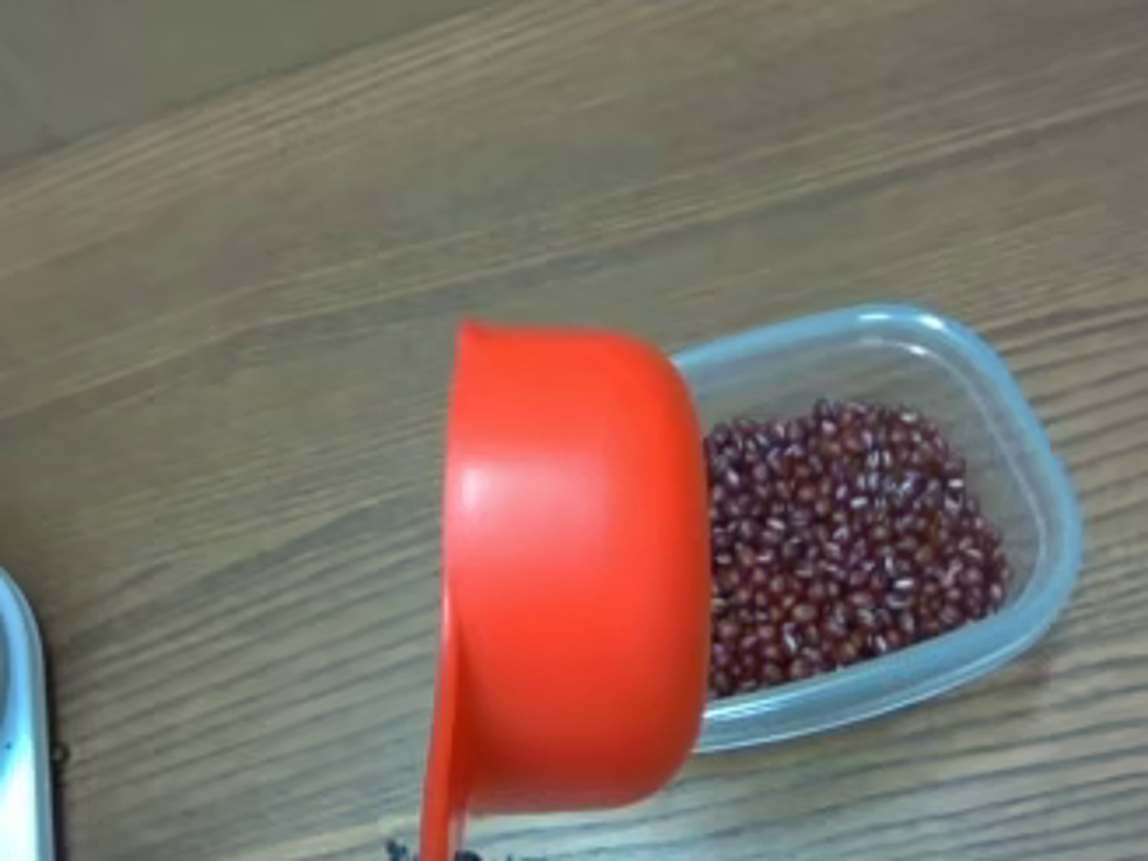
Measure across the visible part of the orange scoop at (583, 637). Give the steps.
Physical span ~ 2.2 cm
Edges: (442, 627), (703, 646)
Span in the image = sqrt((703 - 442)**2 + (646 - 627)**2) = 262 px
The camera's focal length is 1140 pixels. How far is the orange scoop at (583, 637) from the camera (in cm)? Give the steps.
Distance from the camera = focal length * physical span / span in the image = 1140 * 2.2 / 262 = 9.6 cm
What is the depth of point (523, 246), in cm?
47.9
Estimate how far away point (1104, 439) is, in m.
0.39
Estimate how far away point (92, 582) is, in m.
0.45
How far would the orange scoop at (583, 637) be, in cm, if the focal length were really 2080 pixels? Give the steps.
Distance from the camera = focal length * physical span / span in the image = 2080 * 2.2 / 262 = 17.5 cm
